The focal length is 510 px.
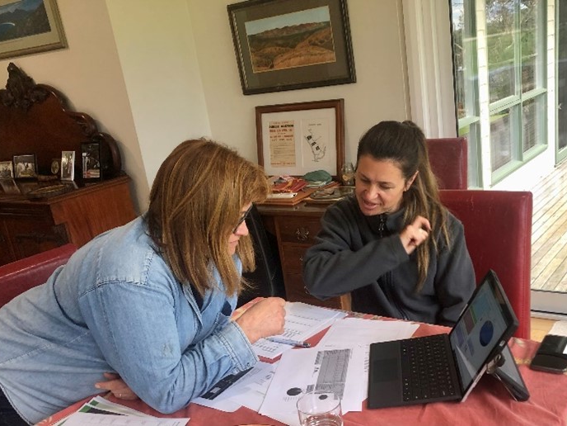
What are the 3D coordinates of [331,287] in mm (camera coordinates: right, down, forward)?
(135, 209, 1426)

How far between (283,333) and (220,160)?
492 mm

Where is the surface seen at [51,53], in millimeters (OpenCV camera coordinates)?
(-1316, -904, 2871)

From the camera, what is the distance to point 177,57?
291 centimetres

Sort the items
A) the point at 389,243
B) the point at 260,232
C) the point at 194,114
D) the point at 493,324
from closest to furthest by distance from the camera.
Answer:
the point at 493,324 < the point at 389,243 < the point at 260,232 < the point at 194,114

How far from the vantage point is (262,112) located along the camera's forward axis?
9.47ft

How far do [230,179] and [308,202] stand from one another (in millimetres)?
1455

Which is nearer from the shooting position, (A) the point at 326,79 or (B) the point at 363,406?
(B) the point at 363,406

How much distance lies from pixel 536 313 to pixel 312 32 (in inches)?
70.9

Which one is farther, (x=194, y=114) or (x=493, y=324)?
(x=194, y=114)

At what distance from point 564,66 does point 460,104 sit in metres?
0.54

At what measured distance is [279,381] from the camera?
107 cm

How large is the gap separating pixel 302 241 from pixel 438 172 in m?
0.73

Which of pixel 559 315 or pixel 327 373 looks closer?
pixel 327 373

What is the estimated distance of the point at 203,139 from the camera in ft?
3.55

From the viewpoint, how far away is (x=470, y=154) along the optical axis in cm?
273

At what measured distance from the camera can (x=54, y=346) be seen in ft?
3.63

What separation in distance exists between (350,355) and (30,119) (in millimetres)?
2771

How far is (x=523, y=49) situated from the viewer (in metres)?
2.71

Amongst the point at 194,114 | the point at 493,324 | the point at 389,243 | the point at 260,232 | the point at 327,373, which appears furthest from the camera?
the point at 194,114

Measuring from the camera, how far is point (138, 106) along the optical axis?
2.72 meters

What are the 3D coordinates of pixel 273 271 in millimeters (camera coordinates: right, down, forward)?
(-52, 293, 2566)

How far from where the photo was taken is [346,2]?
2.45 meters
